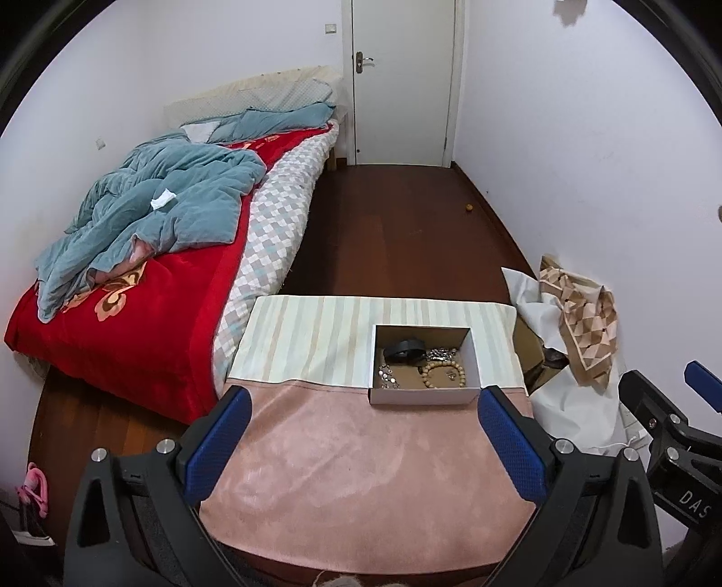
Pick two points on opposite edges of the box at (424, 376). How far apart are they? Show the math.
Physical size ≈ 13.7 cm
Edges: (424, 405), (425, 326)
Size in pixels = √((425 − 424)² + (405 − 326)²) = 79 px
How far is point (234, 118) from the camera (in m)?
1.631
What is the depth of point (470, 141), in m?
1.760
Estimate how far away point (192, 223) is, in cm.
64.8
